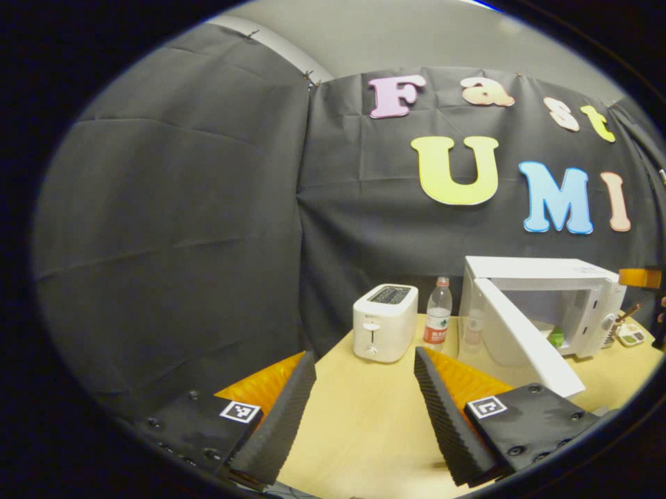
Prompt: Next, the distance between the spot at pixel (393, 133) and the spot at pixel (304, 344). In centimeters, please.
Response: I'd say 115.1 centimeters.

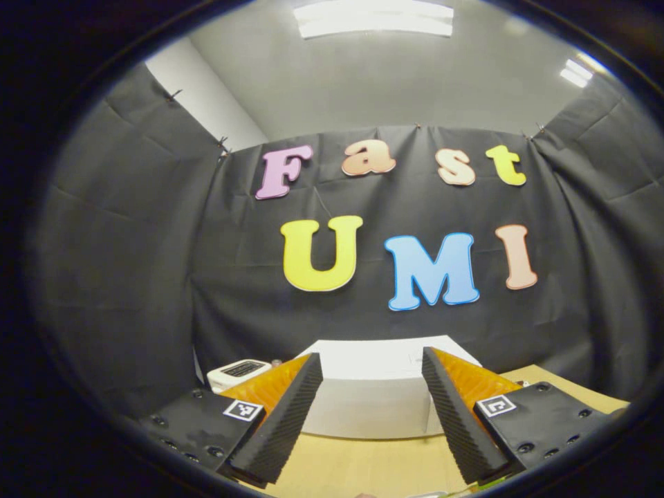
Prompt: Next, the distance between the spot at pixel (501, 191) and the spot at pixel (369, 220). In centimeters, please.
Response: I'd say 69.1 centimeters.

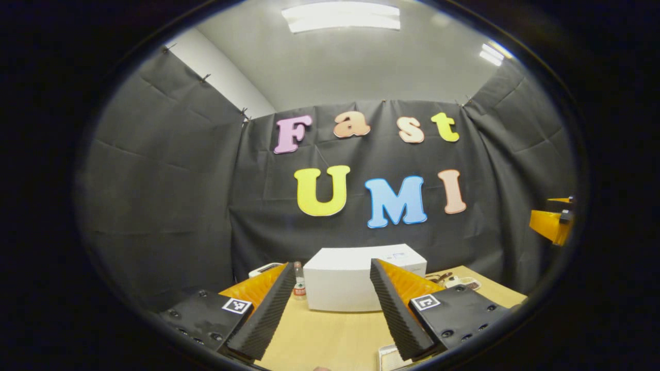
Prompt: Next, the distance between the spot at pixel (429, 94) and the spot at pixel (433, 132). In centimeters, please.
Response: I'd say 170.9 centimeters.

